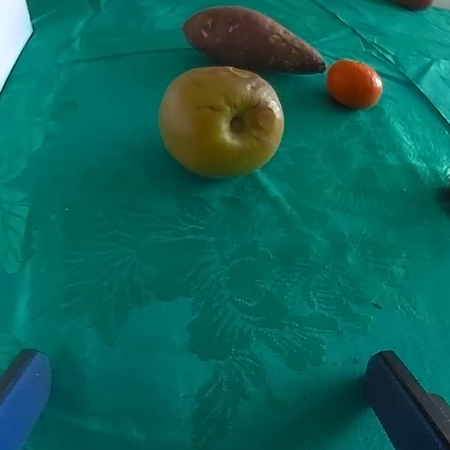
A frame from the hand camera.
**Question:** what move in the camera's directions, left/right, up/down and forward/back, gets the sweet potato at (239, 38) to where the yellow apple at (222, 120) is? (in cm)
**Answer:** Left by 1.4cm; down by 7.9cm; back by 6.8cm

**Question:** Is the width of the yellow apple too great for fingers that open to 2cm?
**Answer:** Yes

